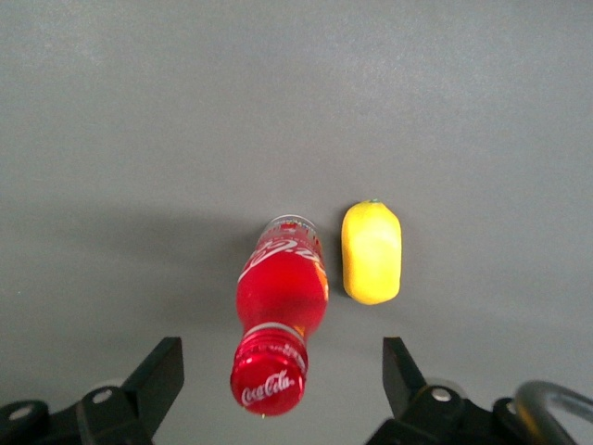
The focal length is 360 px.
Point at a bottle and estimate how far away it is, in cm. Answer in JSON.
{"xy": [283, 291], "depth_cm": 17.1}
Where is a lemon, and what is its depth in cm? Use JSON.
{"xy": [372, 229], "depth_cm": 26.1}
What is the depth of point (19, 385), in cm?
33.5
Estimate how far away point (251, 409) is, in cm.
12.7
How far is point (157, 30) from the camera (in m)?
0.268
